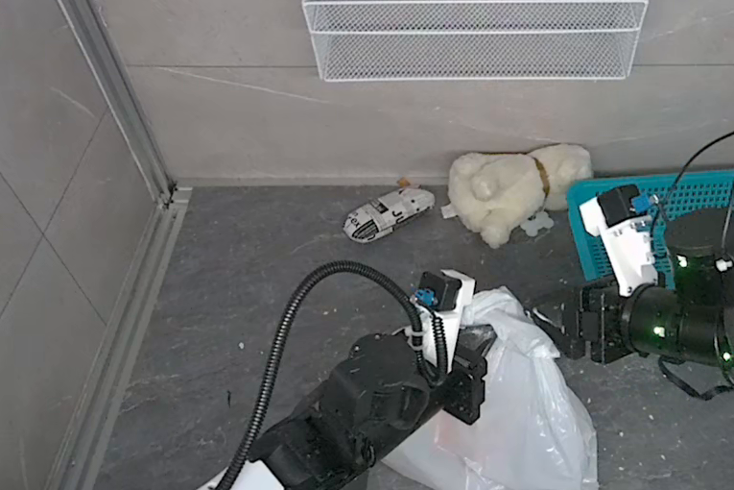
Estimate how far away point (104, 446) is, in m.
0.94
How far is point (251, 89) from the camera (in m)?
1.12
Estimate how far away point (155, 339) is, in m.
1.04
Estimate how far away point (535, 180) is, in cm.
112.4
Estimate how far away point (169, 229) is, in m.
1.21
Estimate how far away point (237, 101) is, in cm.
114.4
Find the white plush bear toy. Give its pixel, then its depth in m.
(492, 194), 1.065 m
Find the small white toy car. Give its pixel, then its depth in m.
(373, 219), 1.130 m
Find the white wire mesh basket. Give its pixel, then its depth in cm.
(505, 27), 95.7 cm
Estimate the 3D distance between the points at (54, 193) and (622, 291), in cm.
79.8
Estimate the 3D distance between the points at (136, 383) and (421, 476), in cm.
44.3
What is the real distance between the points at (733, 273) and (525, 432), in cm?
38.3
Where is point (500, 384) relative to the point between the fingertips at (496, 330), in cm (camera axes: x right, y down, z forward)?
0.5, 6.2, 1.8
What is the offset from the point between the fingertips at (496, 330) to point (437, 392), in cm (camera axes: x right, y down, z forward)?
-6.0, 4.6, -9.7
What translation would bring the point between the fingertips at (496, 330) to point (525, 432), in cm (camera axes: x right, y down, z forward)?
3.5, 12.3, 4.9
